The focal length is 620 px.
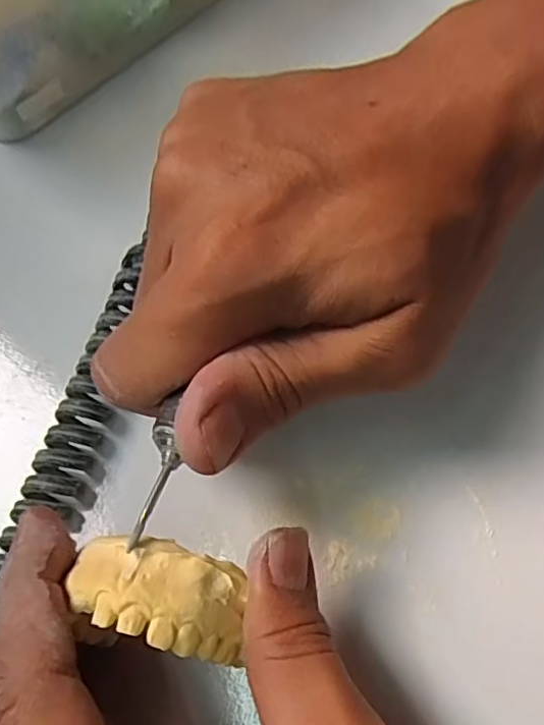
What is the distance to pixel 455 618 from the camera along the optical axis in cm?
18.3

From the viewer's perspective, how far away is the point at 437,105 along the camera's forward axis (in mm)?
171

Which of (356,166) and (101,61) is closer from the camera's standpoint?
(356,166)

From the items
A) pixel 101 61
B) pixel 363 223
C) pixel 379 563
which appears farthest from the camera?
pixel 101 61

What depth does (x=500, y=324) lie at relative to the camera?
0.219 meters

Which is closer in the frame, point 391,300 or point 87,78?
point 391,300

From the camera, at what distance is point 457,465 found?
0.202m

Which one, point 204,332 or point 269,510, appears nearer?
point 204,332

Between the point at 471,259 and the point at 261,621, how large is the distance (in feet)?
0.360

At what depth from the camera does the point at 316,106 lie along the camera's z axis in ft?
0.571

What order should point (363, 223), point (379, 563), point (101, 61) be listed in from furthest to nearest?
point (101, 61), point (379, 563), point (363, 223)

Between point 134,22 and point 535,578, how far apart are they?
0.259 metres

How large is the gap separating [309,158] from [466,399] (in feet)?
0.326

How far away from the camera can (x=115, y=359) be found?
172mm

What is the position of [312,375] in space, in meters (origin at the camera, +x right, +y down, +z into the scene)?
(0.011, 0.005, 0.161)

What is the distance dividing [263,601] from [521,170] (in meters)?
0.137

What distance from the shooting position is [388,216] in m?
0.155

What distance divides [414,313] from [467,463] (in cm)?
7.2

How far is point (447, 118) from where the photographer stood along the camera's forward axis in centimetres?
16.9

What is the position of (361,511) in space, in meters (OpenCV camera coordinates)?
(0.030, 0.051, 0.198)

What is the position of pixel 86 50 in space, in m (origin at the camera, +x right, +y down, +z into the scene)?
(-0.069, -0.117, 0.268)

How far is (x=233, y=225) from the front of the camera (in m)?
0.153

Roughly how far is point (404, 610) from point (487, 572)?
0.096 ft
